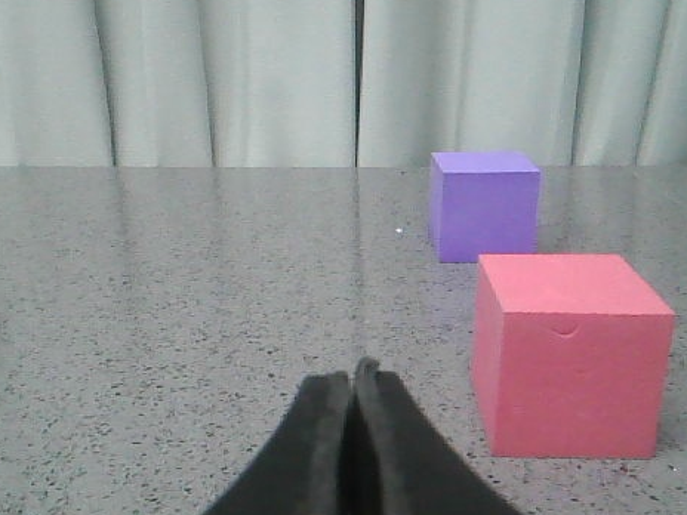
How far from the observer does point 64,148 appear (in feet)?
2.337

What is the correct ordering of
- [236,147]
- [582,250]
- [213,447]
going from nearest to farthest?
1. [213,447]
2. [582,250]
3. [236,147]

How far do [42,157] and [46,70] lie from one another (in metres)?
0.085

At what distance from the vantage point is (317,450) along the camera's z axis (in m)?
0.092

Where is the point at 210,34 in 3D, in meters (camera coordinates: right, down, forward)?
(-0.125, -0.210, 0.687)

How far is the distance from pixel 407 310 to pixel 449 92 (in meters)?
0.377

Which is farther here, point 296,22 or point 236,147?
point 236,147

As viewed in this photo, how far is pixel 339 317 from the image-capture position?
1.271ft

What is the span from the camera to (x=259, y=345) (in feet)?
1.171

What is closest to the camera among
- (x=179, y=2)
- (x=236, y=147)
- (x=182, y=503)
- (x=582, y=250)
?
(x=182, y=503)

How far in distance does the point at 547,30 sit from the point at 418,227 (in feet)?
0.856

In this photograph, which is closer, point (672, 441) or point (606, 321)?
point (606, 321)

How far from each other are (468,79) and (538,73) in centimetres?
6.4

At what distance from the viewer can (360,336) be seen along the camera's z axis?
0.365 m

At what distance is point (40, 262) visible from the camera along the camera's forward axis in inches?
18.55

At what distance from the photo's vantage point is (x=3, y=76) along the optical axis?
0.685m

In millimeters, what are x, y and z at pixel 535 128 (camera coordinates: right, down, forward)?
(184, -125, 698)

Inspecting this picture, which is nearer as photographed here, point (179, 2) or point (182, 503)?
point (182, 503)

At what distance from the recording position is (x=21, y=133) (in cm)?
70.4

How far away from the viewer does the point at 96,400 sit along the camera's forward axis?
311 mm

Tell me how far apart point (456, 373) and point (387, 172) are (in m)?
0.389

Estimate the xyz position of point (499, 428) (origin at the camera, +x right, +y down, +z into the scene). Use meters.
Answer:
(0.057, 0.063, 0.268)

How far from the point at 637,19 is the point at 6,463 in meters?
0.631
